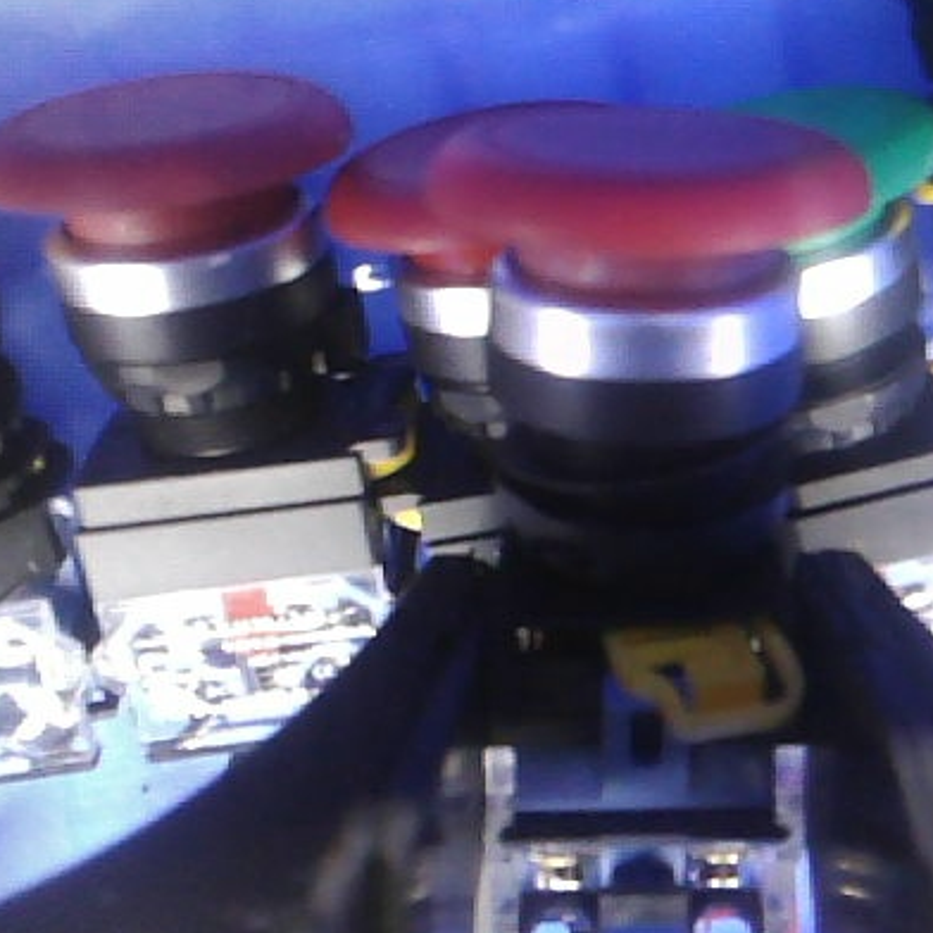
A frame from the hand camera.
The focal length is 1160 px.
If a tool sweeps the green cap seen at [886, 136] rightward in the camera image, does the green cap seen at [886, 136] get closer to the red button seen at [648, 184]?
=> No
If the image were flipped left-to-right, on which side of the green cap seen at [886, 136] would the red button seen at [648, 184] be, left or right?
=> Right
